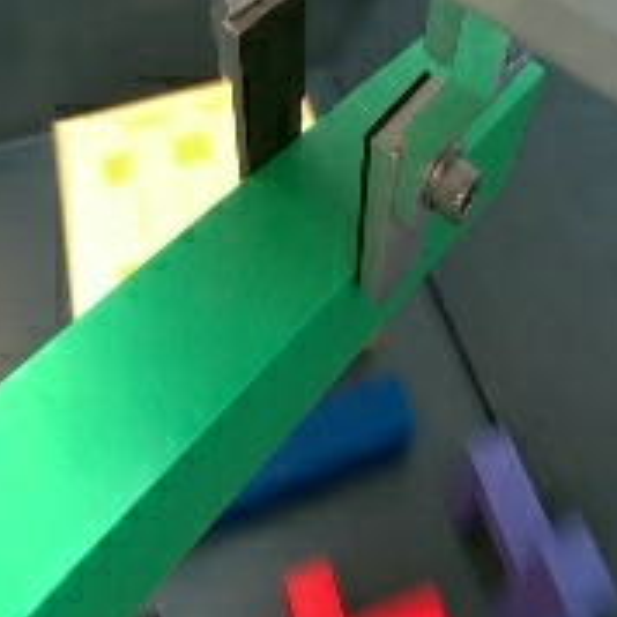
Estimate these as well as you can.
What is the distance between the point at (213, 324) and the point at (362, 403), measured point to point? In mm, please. That's roughly 294 mm.
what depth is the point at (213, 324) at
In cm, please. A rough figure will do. It's 12 cm away.
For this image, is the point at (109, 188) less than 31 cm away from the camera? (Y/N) N
